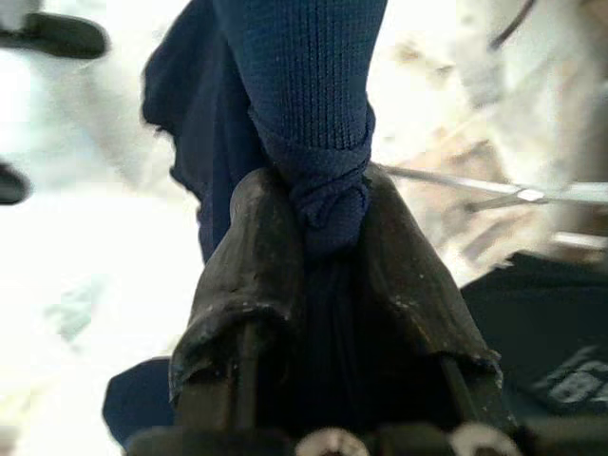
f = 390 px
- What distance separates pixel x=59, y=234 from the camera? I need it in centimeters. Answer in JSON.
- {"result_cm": 73}
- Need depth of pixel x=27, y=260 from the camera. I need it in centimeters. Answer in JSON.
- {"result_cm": 71}
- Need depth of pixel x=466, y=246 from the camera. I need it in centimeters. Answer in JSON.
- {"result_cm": 118}
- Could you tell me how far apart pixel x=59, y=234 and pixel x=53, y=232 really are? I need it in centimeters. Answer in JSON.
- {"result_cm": 1}
